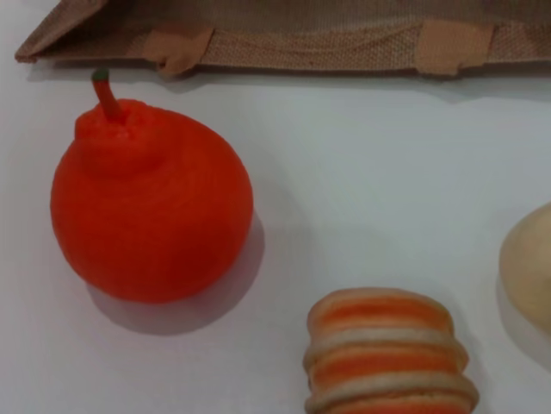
Who is nearer to the camera, the point at (344, 320) or the point at (445, 301)?
A: the point at (445, 301)
B: the point at (344, 320)
B

Who is nearer to the camera, the point at (30, 94) or the point at (321, 262)?
A: the point at (30, 94)
B: the point at (321, 262)
B

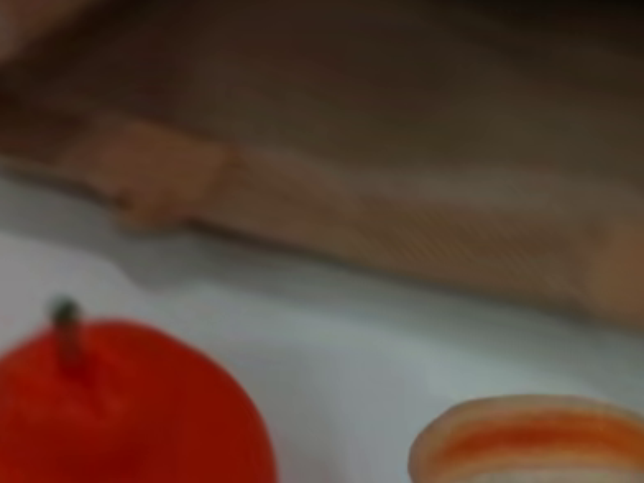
Who is nearer to the camera, the point at (257, 104) or the point at (4, 437)?
A: the point at (257, 104)
B: the point at (4, 437)
B

Who is nearer to the camera, the point at (608, 225) or the point at (478, 10)?
A: the point at (608, 225)
B: the point at (478, 10)
A

